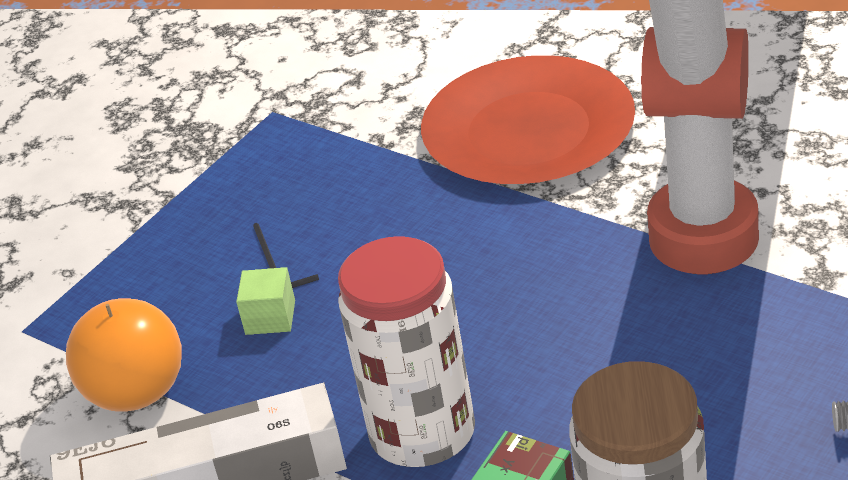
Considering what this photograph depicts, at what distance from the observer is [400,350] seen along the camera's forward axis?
109.3 cm

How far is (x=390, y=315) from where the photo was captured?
1.078 m

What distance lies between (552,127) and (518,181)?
0.084m

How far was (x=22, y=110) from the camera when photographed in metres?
1.552

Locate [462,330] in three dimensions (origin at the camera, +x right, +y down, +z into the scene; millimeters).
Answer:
(27, 64, 1261)

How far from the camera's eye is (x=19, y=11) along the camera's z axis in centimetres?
168.1

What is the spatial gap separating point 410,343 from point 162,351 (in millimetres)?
207

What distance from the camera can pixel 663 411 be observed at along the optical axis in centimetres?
101.3

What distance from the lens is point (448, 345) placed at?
1.111 m

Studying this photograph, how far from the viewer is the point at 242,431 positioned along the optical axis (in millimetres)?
1156

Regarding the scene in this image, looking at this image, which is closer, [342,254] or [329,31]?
[342,254]

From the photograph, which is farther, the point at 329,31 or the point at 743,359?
the point at 329,31

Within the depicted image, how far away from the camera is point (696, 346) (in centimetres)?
121.7

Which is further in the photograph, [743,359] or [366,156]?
[366,156]

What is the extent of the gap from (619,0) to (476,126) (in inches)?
58.13

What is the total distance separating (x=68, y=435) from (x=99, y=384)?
0.057m

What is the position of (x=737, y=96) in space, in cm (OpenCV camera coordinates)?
(20.5, -9.4, 117.2)

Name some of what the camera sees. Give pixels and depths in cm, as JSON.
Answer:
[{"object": "hex key", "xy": [272, 263], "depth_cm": 134.0}, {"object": "block", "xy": [266, 301], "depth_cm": 126.6}]
